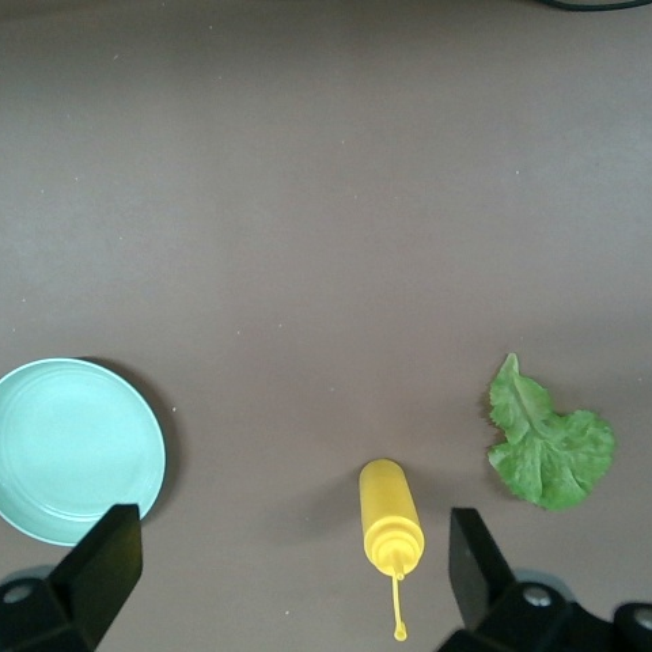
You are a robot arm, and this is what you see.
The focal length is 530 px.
From this vantage point, how far off is the yellow squeeze bottle, in centimetres? Number only.
41.4
What is the depth gap between the gripper fingertips and the green lettuce leaf, along the approach direction only, in centimetres? Number only.
35.6
Up or down, in the image from the gripper's camera, to point the fingers at the yellow squeeze bottle?
down
Give the horizontal offset in the image from the fingertips to the yellow squeeze bottle. Give it in centimetres.
5.7 to the right
